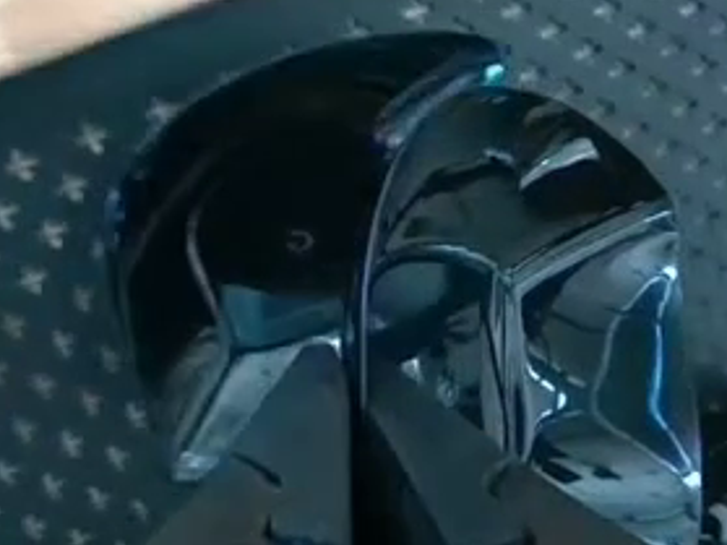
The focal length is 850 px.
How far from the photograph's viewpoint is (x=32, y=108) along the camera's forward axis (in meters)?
0.17

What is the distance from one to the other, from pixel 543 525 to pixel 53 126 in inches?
5.59

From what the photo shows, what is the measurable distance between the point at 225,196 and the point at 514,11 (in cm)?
9.1

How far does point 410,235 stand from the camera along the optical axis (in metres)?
0.12

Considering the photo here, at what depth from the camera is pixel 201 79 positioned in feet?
0.59

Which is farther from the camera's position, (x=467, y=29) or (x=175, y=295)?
(x=467, y=29)

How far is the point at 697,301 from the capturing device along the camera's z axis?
0.25 metres

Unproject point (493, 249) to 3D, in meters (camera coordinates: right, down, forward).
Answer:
(0.019, -0.004, 0.130)

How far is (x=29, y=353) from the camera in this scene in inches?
7.23

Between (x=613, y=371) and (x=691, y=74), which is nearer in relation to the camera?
(x=613, y=371)

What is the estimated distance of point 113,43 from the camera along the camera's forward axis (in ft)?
0.57

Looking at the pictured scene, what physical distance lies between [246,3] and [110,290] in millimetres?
70

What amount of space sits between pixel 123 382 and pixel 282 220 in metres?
0.07

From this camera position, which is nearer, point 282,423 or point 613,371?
point 282,423

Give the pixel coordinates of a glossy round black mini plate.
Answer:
(298,246)

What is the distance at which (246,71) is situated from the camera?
7.24 inches

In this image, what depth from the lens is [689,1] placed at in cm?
22.1

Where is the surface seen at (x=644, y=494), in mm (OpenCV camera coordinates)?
(41, 33, 131)
